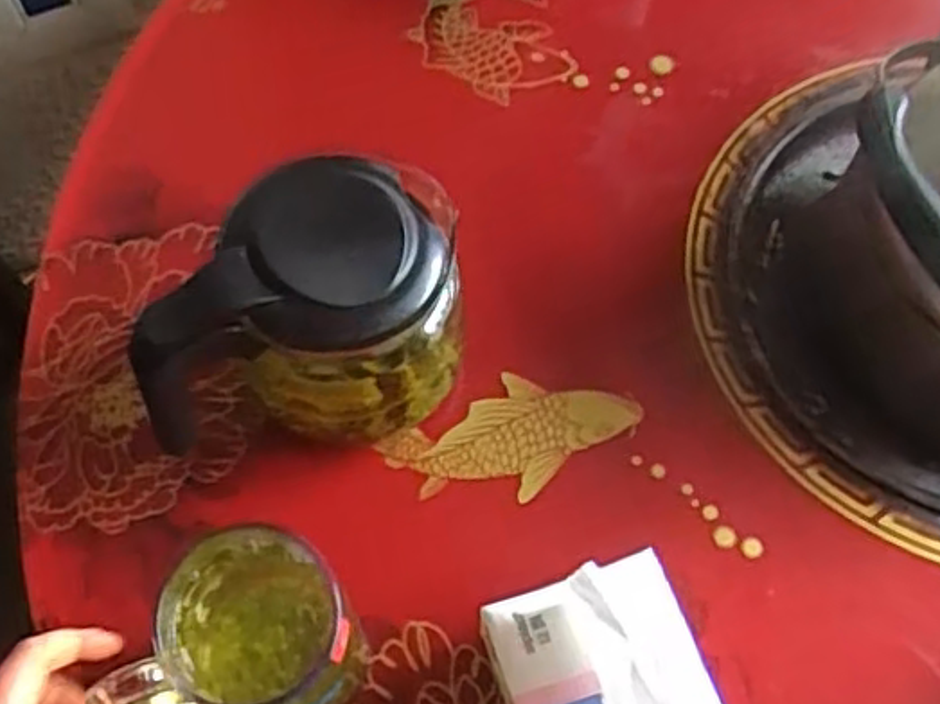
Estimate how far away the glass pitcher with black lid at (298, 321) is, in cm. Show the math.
Edge pixels: (129, 339), (462, 337)
Physical size ≈ 18.2 cm
Apparent size = √((462 - 129)² + (339 - 337)²) = 333 px
Focal length ≈ 1000 px
Distance = focal length · physical size / apparent size = 1000 · 18.2 / 333 = 54.7 cm
